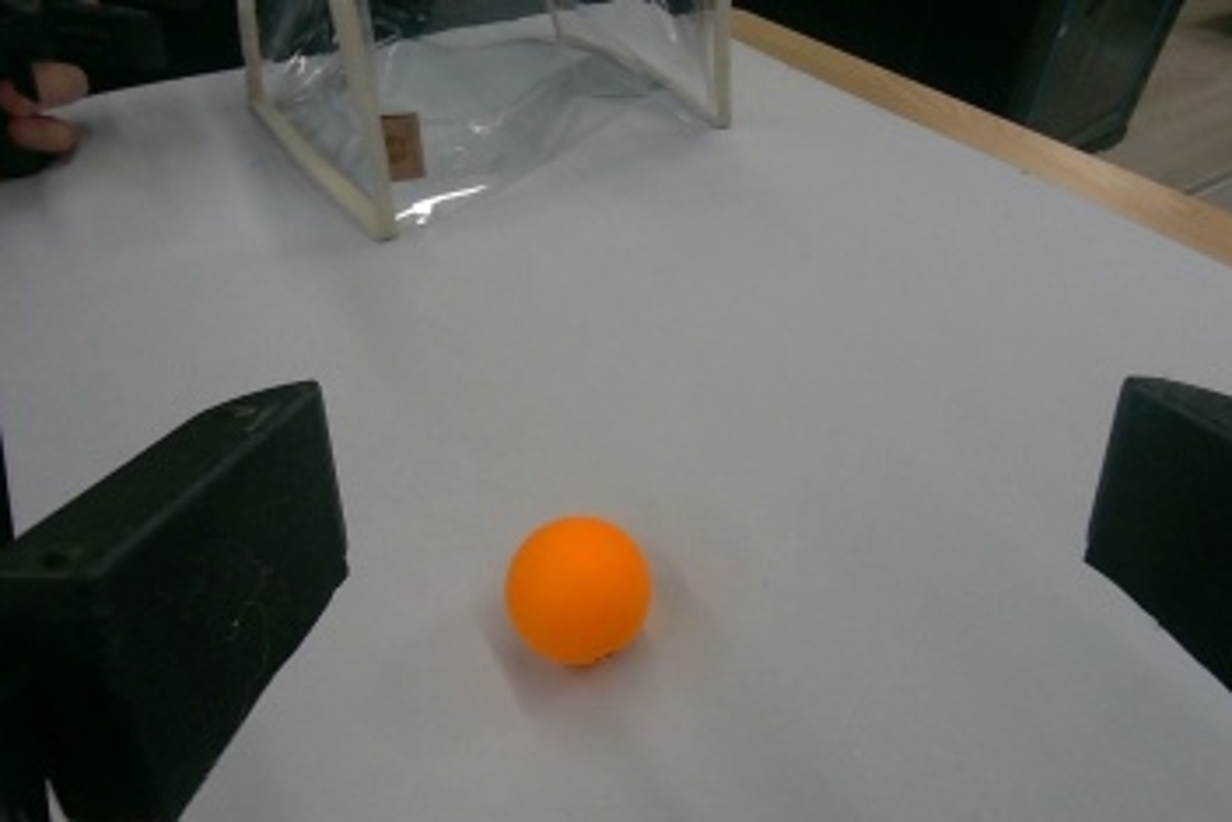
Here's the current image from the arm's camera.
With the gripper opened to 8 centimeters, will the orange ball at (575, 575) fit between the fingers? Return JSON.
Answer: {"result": true}
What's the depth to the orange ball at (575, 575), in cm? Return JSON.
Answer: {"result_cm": 20.0}
